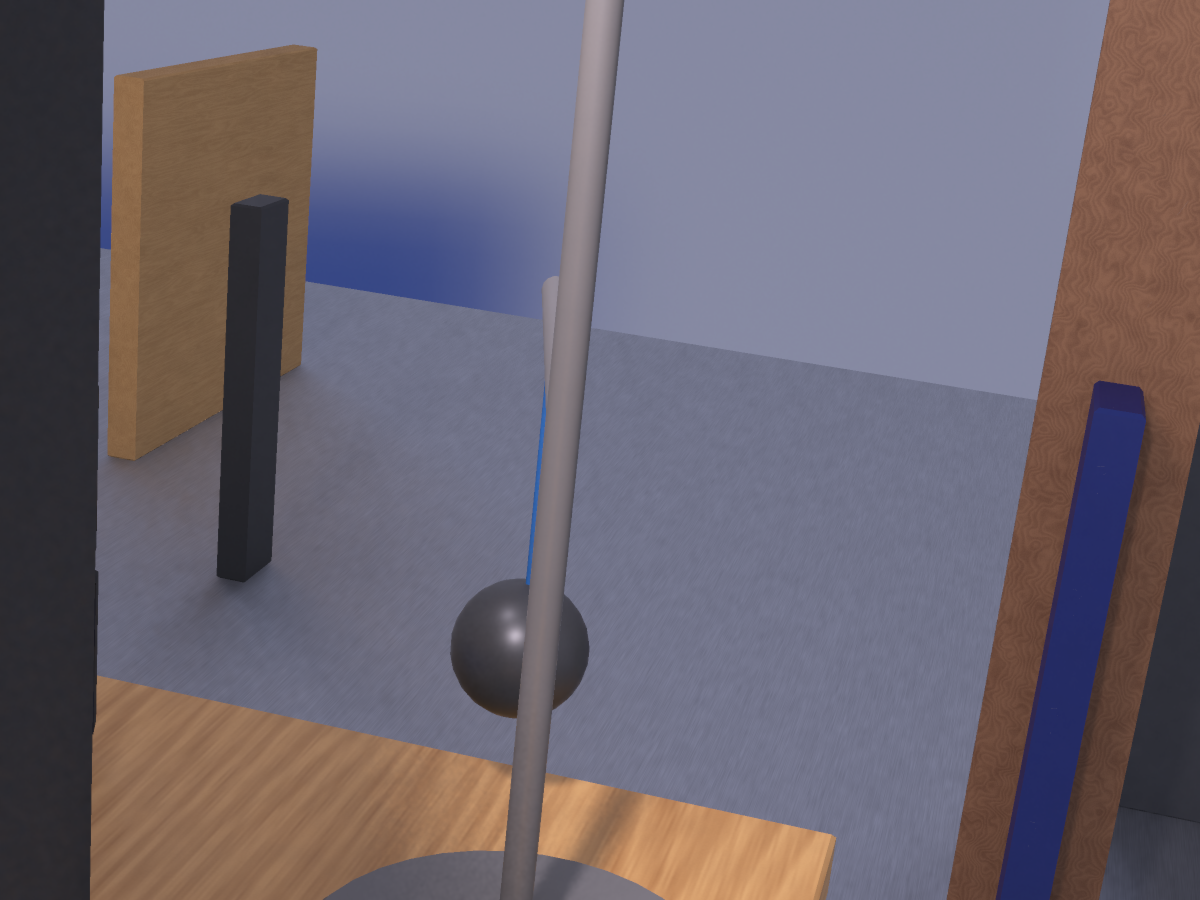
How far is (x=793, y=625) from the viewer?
328.8 centimetres

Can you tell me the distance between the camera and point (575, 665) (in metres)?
0.692

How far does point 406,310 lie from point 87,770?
4.666 m

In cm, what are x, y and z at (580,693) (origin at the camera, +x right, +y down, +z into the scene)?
(-3.1, 39.0, 293.5)

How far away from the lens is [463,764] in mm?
781

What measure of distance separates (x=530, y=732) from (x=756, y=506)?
10.871ft

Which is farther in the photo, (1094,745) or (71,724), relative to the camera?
(1094,745)

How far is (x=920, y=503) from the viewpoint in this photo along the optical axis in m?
4.010

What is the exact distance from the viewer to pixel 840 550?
368.0 cm

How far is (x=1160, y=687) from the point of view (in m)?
2.680

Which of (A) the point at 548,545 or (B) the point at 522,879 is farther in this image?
(B) the point at 522,879

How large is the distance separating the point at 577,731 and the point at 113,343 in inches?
57.05

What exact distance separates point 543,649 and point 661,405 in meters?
3.958

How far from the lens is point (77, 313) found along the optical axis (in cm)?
46.1

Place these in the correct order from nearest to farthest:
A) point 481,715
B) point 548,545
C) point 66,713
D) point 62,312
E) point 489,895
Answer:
point 62,312 < point 66,713 < point 548,545 < point 489,895 < point 481,715

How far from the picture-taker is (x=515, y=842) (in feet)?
1.971

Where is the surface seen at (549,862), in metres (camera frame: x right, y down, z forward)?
(-0.019, 0.154, 0.686)
